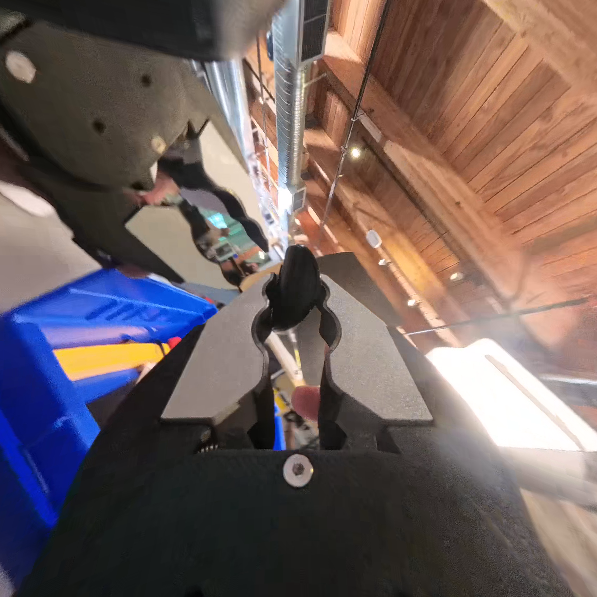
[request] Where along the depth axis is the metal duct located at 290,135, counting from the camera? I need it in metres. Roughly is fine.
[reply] 3.39 metres, roughly.
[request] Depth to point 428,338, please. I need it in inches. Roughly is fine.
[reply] Depth: 172 inches.
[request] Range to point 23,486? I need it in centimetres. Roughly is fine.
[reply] It's about 14 centimetres away.
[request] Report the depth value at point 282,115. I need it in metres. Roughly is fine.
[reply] Approximately 3.20 metres.
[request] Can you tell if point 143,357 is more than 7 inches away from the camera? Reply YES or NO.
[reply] YES.
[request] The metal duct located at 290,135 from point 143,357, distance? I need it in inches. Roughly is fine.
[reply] About 151 inches apart.
